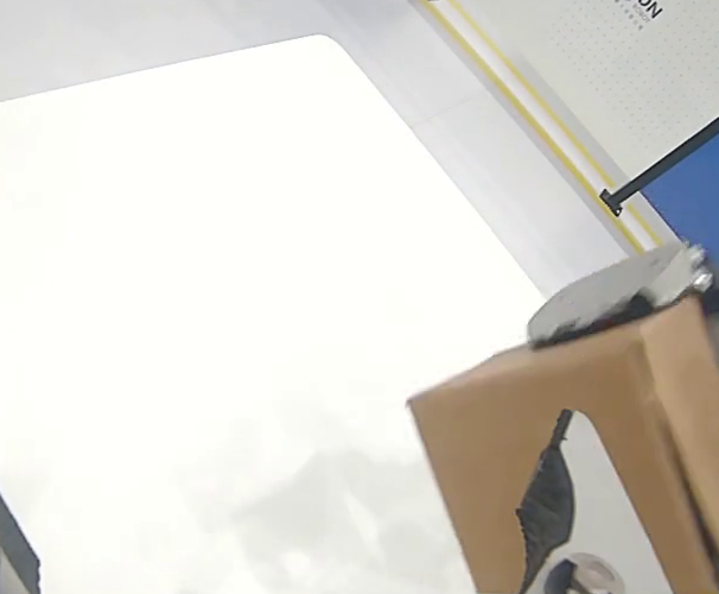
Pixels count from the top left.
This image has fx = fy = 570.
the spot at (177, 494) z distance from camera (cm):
31.7
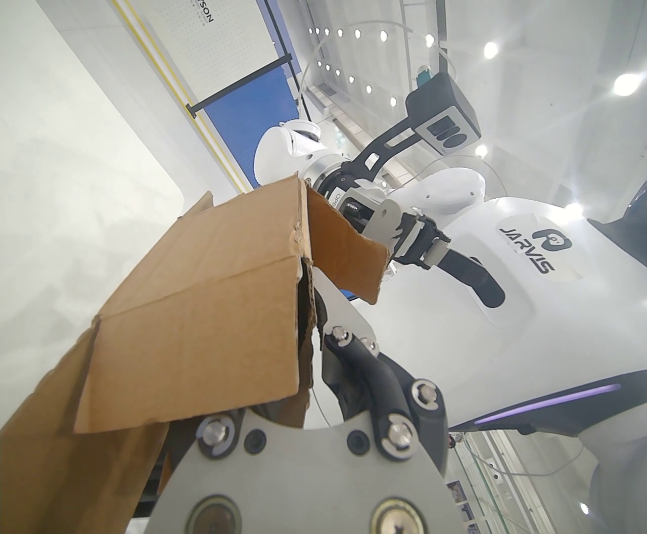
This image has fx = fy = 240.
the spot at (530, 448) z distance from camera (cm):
396.2
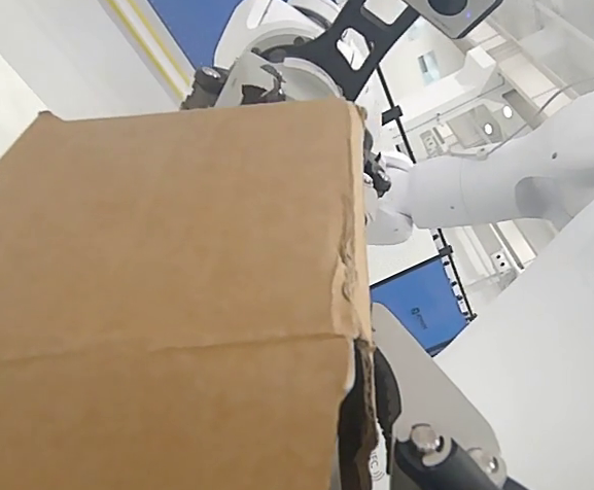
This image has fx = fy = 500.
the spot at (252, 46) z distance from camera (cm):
31.6
